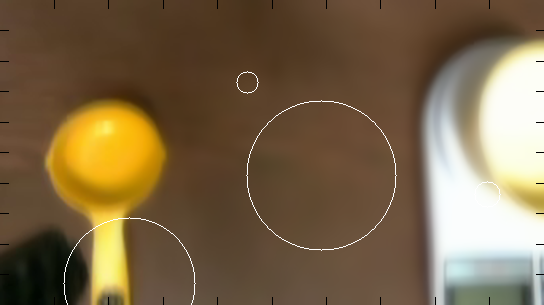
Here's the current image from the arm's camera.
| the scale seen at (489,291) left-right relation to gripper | Right |
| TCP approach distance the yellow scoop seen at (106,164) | 20.2 centimeters |
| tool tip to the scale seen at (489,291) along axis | 17.8 centimeters |
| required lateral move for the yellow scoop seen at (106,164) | Left |
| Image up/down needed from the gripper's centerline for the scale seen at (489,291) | Down |
